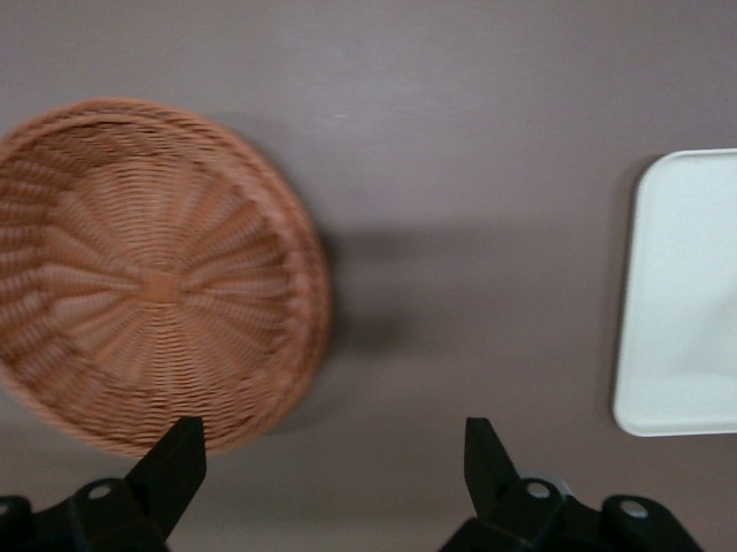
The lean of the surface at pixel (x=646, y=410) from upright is 89°.
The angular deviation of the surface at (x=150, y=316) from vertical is 88°.
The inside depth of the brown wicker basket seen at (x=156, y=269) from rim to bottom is 4.3 cm.
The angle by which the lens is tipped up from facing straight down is 15°.
